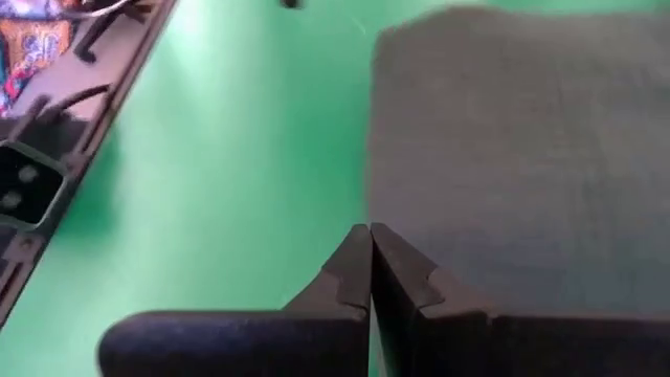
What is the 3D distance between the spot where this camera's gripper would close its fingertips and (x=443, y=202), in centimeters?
8.3

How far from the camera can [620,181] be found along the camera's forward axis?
16.6 cm

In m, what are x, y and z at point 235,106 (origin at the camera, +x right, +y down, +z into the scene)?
(-0.072, -0.060, 0.248)

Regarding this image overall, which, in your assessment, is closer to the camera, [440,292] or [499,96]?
[440,292]

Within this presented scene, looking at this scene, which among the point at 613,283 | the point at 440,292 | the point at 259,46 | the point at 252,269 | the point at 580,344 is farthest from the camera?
the point at 259,46

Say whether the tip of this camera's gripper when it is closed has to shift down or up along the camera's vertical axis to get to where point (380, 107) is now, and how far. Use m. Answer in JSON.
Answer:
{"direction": "up", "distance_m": 0.069}

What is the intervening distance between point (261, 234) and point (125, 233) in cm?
9.4

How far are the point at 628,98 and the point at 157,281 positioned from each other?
285 millimetres

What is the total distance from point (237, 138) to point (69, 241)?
0.130 m

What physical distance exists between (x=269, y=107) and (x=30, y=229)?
16.5cm

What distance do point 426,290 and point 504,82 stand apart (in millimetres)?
179

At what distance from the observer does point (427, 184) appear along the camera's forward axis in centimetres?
18.3

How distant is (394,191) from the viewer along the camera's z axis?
18.6 cm

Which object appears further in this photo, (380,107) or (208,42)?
(208,42)

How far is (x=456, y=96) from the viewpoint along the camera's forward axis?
202 mm

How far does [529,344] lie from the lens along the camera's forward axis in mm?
35

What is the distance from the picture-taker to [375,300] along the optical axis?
9.2cm

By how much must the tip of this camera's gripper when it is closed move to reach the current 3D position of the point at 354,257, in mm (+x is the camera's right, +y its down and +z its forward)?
(-6, -2, -29)

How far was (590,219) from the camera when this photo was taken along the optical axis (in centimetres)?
16.1

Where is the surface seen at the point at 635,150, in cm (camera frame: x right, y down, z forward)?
(15.4, -1.9, 17.1)

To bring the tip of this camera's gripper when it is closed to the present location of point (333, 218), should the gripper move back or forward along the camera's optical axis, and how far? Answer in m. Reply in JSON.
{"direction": "forward", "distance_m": 0.087}

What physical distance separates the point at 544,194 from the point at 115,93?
12.56 inches

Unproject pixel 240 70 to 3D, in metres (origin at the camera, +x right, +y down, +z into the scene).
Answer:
(-0.073, -0.091, 0.263)

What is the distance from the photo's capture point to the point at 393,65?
0.222 m

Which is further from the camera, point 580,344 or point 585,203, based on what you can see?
point 585,203

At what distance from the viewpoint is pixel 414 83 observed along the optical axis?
0.212 m

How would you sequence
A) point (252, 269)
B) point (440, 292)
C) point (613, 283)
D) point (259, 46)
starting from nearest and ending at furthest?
point (440, 292) → point (613, 283) → point (252, 269) → point (259, 46)
